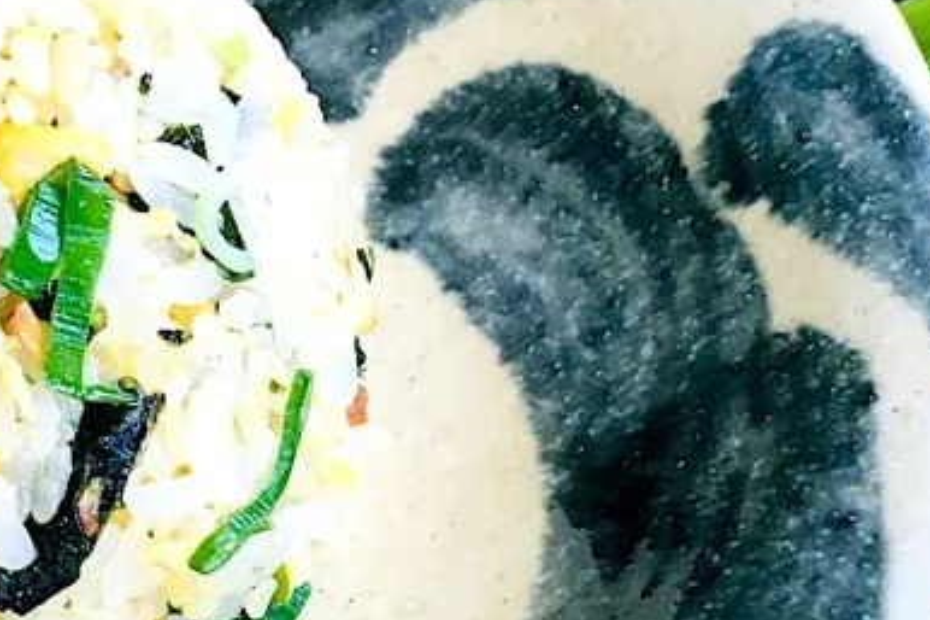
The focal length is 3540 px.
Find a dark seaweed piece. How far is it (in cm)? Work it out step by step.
Pixel: (78, 505)
Edge pixels: (8, 611), (145, 396)
Span in pixels = √((145 - 8)² + (611 - 396)²) = 255 px
Physical span ≈ 2.5 cm
Distance = focal length · physical span / span in pixels = 3540 · 2.5 / 255 = 34.7 cm
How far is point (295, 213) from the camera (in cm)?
37.7
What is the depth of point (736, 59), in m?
0.373
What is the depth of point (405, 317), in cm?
38.9
